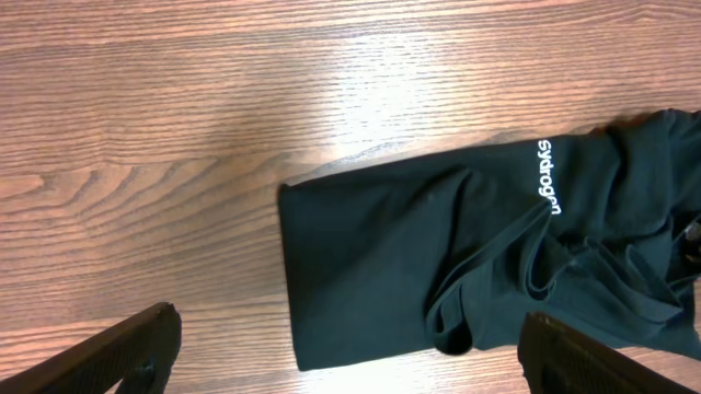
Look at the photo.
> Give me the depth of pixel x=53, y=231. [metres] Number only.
0.274
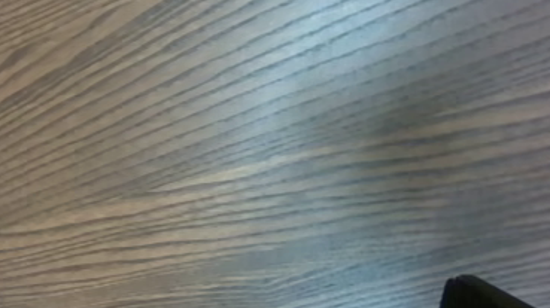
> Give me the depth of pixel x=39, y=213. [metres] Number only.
0.335
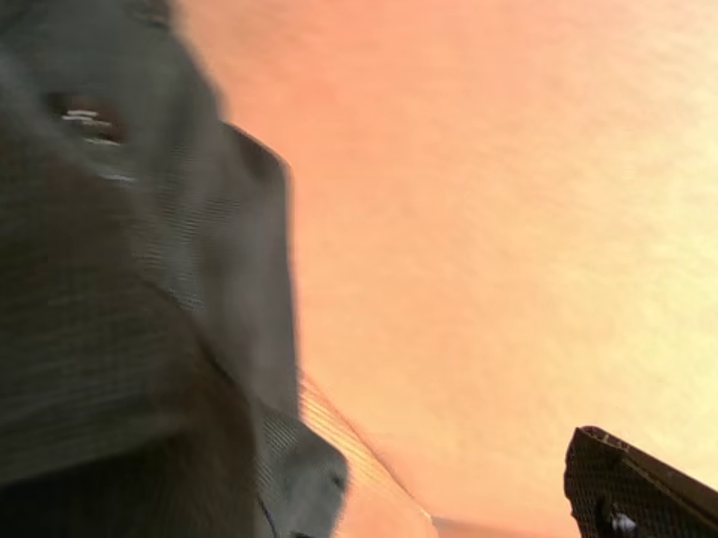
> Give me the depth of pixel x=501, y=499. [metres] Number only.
0.910
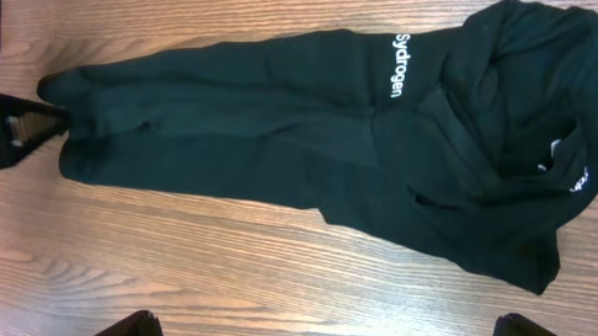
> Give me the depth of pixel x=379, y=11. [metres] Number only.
0.359
